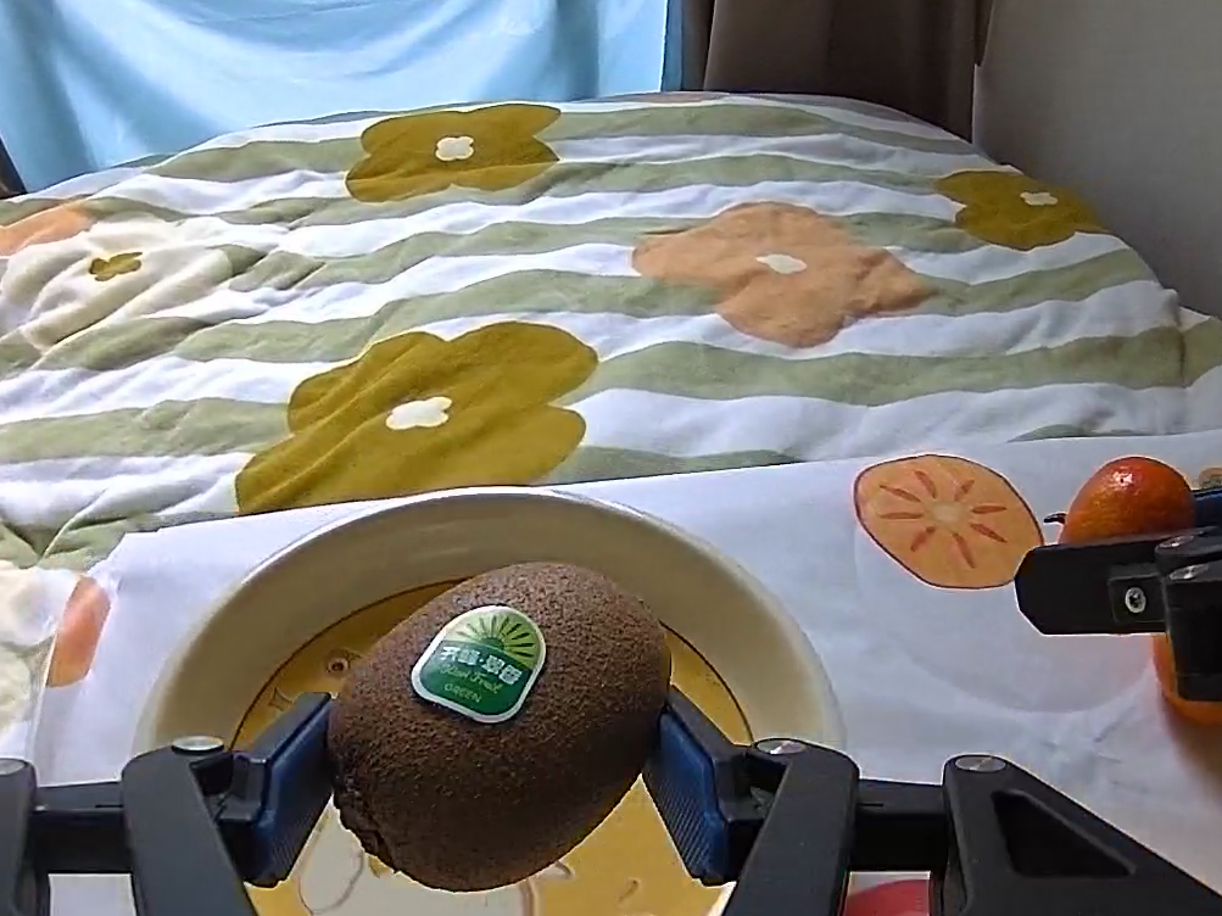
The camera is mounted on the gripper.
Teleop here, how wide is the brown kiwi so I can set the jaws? 2.2 inches
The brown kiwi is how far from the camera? 4.7 inches
